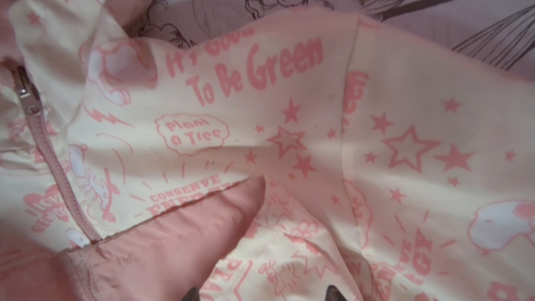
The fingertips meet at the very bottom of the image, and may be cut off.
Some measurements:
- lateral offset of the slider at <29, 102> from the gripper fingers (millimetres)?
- It comes to 175 mm to the left.
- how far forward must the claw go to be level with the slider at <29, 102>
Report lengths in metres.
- 0.101 m in the pointing direction.
